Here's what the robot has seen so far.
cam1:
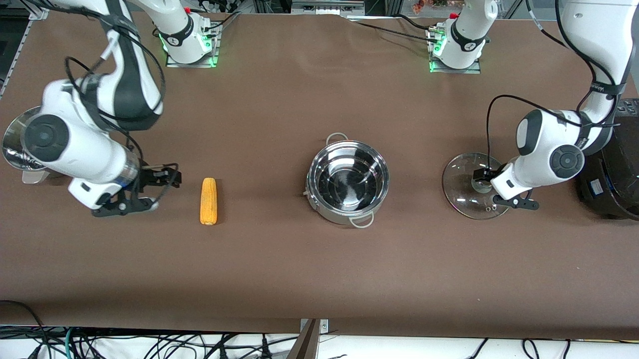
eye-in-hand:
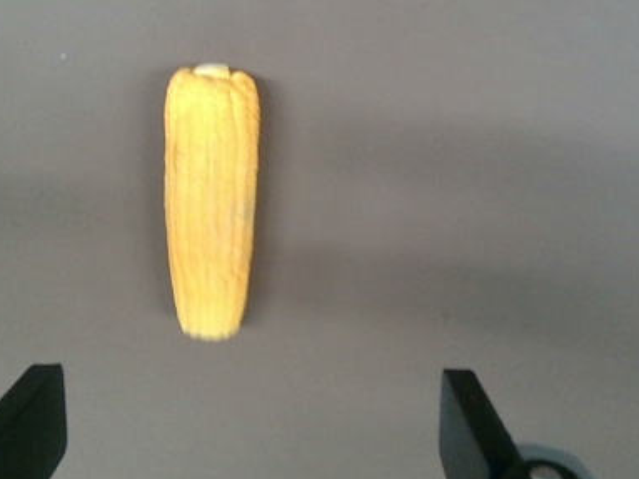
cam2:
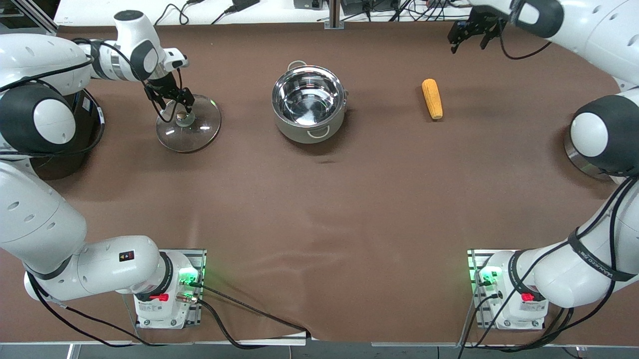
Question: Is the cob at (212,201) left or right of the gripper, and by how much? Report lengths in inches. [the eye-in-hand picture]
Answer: left by 1.4

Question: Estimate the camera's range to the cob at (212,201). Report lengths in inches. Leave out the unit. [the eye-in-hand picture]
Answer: 13.7

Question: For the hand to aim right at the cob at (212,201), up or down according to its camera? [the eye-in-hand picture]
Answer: up

